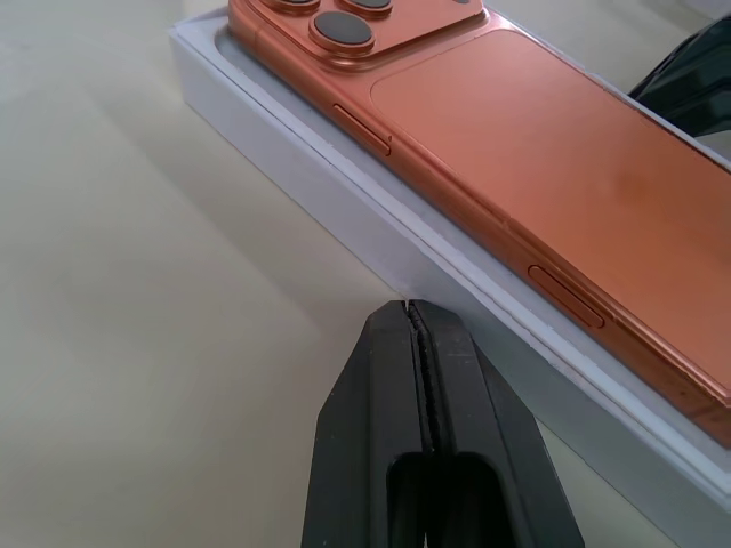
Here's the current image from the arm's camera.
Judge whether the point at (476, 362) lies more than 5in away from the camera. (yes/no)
No.
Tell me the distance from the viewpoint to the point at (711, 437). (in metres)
0.077m.
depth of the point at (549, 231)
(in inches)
3.4in.
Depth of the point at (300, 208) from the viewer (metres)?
0.113m.
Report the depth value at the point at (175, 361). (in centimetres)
8.8cm.
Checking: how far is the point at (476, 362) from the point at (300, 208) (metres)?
0.063m.
